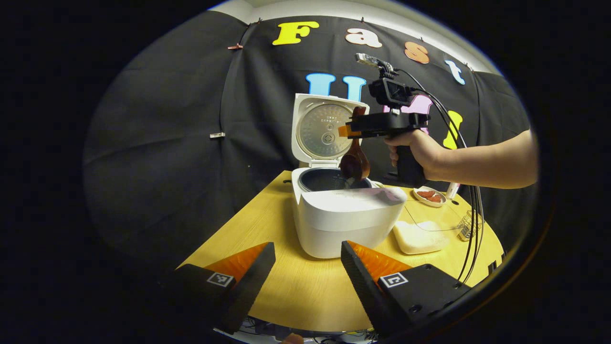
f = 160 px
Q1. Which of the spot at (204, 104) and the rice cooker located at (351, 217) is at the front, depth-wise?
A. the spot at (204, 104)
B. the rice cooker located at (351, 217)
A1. B

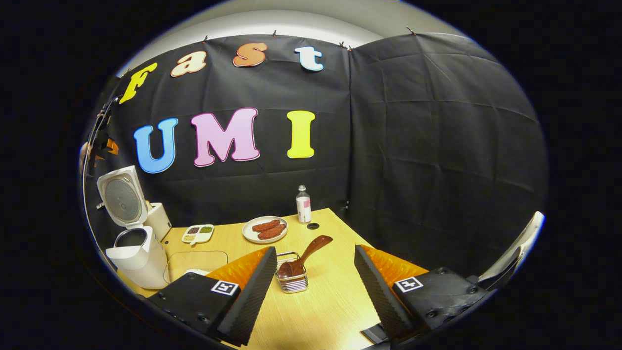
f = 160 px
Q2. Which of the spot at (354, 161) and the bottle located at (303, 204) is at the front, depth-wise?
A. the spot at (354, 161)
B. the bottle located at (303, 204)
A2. B

